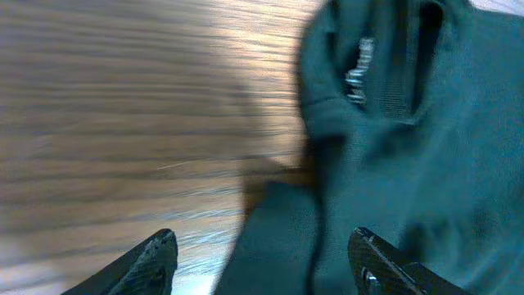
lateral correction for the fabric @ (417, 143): right
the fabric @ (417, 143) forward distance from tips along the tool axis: 10.1 cm
